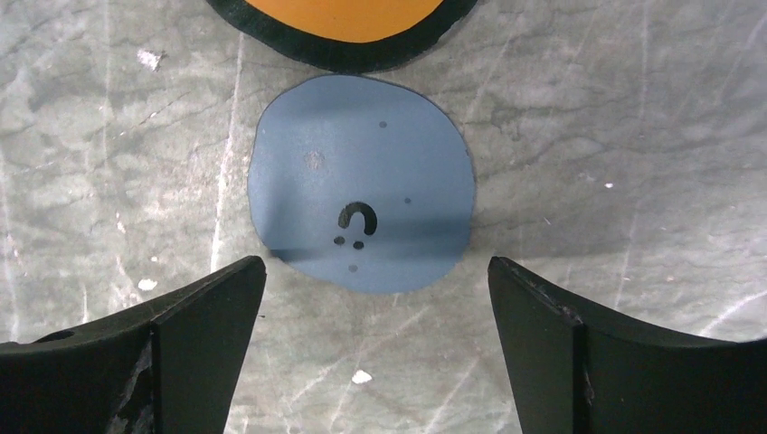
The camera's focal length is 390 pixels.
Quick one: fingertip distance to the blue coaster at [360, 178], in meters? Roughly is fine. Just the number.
0.03
